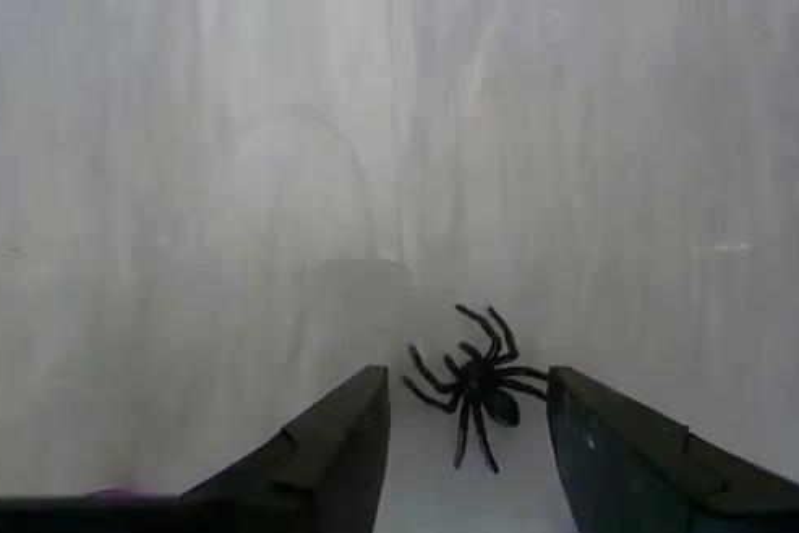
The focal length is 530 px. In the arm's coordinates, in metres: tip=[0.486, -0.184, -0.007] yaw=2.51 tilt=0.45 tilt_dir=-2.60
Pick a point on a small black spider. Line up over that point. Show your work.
Small black spider: pixel (475, 386)
Spot straight below the gripper: (469, 388)
Error right in the image ≈ -0.002 m
Error up in the image ≈ 0.002 m
Image right, in the arm's axes = (cos(yaw), sin(yaw)) = (cos(2.51), sin(2.51)) = (-0.807, 0.590)
Image up, in the arm's axes = (-sin(yaw), cos(yaw)) = (-0.590, -0.807)
Move = error right × image right + error up × image up = -0.002 × (-0.807, 0.590) + 0.002 × (-0.590, -0.807) = (0.000, -0.003) m
Target = tip + move = (0.486, -0.184) + (0.000, -0.003) = (0.486, -0.187) m
Length of the move = √(0.000² + (-0.003)²) = 0.003 m
Lined up before moving (within 0.02 m)? 0.003 < 0.02, so yes
